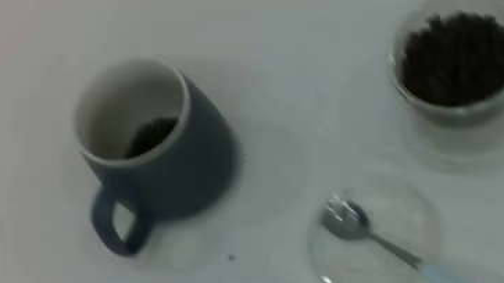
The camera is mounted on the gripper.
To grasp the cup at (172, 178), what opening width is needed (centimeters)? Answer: Approx. 8.6 cm.
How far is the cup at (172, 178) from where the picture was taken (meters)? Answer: Approx. 0.531 m.
